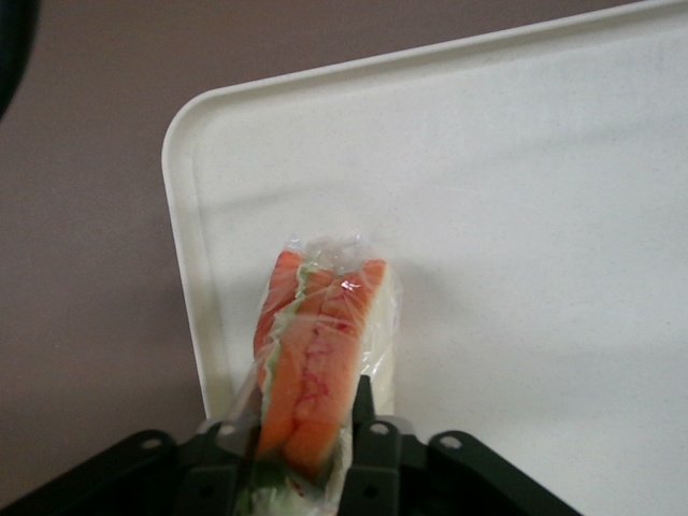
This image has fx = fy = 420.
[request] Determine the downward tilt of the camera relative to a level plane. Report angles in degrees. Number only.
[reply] 80
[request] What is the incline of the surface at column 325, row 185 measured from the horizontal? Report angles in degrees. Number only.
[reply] 1
